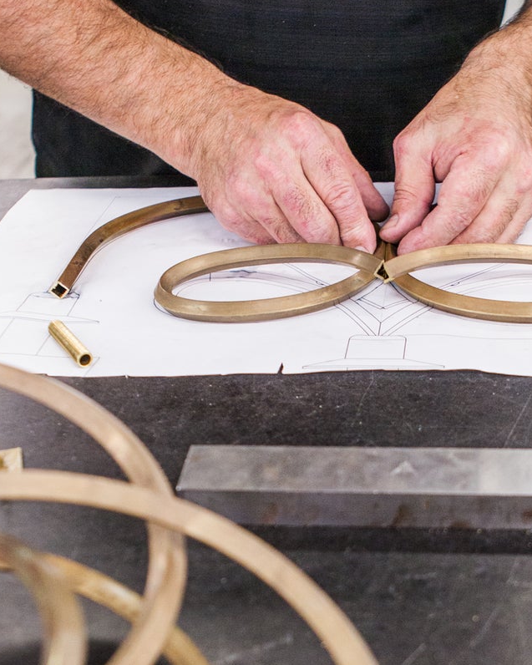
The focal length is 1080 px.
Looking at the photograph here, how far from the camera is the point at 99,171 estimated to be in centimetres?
125

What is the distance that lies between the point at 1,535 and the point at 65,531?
0.10m

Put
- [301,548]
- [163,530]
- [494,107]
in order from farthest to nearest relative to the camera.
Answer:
1. [494,107]
2. [301,548]
3. [163,530]

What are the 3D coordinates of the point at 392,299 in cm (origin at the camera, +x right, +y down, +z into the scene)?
(10, -3, 84)

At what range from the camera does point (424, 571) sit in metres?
0.55

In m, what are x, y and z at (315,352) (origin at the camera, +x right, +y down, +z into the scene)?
(0.04, 0.01, 0.77)

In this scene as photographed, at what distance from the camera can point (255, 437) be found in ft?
2.21

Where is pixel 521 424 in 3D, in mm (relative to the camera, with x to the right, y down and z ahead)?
(161, 58, 672)

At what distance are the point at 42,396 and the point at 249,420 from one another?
22cm

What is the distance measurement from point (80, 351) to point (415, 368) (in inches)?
9.2

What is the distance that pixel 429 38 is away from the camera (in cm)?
114

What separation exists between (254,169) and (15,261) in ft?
0.72

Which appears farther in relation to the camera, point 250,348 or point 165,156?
point 165,156

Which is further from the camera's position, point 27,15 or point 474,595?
point 27,15

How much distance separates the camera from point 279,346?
78 cm

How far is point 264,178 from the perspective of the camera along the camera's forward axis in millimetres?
885

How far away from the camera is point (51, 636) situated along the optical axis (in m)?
0.42

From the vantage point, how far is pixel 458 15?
1149 millimetres

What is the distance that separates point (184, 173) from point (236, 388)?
0.33 m

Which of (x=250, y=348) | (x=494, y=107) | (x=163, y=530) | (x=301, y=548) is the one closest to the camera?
(x=163, y=530)

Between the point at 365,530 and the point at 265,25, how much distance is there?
669mm

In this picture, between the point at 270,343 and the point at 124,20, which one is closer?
the point at 270,343

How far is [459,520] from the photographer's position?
1.87ft
